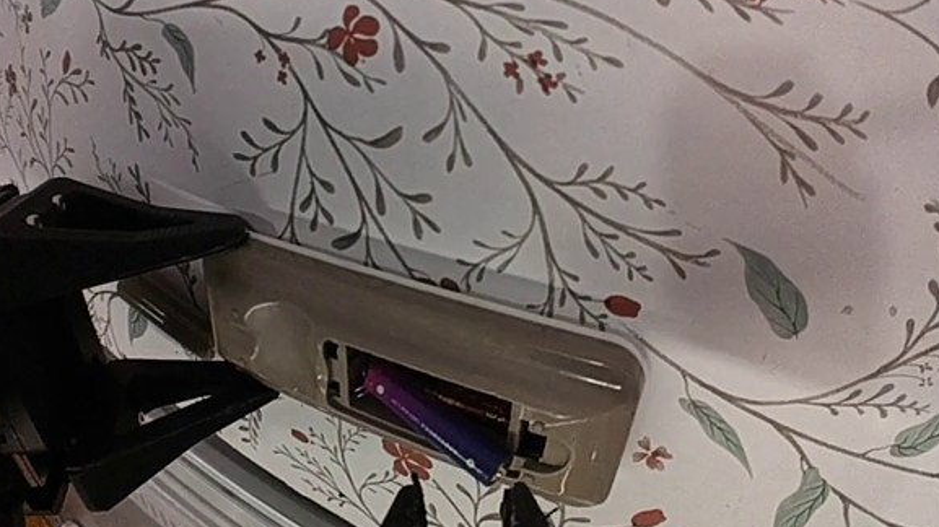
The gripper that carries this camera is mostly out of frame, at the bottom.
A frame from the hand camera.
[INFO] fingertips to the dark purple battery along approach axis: 3.3 cm
